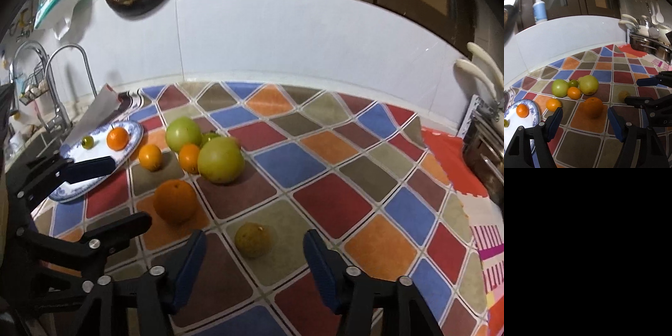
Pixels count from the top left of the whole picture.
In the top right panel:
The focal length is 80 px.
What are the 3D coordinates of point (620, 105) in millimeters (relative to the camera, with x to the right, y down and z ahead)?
(75, 49, 168)

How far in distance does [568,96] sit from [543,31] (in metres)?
0.302

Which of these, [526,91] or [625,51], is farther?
[625,51]

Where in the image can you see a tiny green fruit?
(505,122)

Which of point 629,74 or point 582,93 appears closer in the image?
point 582,93

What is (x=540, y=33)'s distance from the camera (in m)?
0.245

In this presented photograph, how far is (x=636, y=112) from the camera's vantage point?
14.6 cm

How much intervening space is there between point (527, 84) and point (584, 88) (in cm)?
28.3

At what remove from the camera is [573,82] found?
22.0cm

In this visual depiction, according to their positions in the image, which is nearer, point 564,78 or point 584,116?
point 584,116

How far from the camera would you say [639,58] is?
35.7 cm

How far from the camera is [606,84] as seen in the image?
0.756 feet

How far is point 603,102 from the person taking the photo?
0.182 meters

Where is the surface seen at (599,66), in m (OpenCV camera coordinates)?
(0.049, -0.071, 0.322)

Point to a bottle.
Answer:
(539,11)

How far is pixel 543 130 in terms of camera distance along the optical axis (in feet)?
0.201

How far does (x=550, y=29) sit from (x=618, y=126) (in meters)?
0.396

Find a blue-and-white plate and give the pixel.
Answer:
(513, 130)

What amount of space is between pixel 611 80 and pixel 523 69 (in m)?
0.378

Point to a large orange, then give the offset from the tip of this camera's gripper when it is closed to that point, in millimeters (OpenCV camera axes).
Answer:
(593, 107), offset (16, 1, 11)

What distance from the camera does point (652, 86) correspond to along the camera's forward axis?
19.4cm
